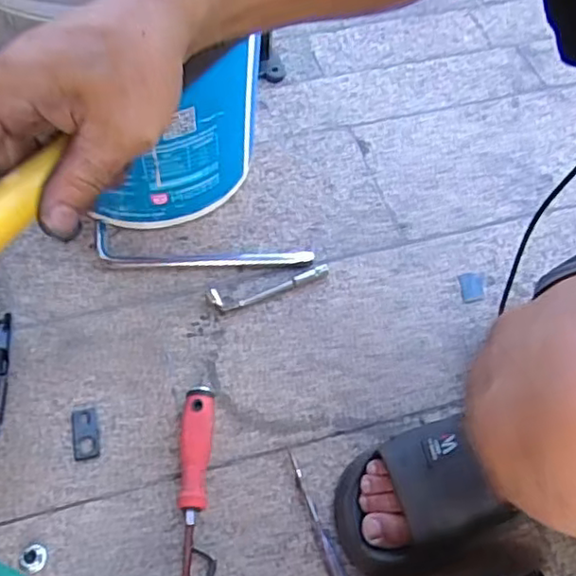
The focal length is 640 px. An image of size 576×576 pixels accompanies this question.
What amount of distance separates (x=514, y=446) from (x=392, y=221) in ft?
1.769

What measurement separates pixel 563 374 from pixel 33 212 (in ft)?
0.755

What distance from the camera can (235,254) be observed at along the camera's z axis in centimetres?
73.6

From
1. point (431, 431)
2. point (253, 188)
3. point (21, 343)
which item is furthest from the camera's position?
point (253, 188)

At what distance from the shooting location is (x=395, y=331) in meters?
0.699

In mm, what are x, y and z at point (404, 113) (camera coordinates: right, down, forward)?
(156, -234, 871)

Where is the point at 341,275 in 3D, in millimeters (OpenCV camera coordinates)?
(61, -14, 731)

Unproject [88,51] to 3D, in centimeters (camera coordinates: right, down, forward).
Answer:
(-8.4, -10.0, 26.9)

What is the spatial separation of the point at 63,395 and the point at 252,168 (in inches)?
13.94

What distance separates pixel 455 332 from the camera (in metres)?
0.699

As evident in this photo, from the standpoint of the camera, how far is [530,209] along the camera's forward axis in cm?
79.0

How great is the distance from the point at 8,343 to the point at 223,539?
30.1 centimetres

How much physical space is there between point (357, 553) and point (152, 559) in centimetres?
18.2

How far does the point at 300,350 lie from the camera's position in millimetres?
682

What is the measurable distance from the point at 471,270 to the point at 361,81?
12.93 inches

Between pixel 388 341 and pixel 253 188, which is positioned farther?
pixel 253 188

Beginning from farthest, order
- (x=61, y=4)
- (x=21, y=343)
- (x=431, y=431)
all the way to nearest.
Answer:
(x=21, y=343) > (x=431, y=431) > (x=61, y=4)

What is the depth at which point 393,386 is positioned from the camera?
2.171 ft

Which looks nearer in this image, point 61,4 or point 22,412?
point 61,4

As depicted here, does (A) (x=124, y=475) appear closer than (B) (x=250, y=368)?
Yes

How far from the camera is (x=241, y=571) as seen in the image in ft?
1.850

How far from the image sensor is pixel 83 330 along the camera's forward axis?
67.9 centimetres

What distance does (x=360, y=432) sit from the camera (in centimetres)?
63.4
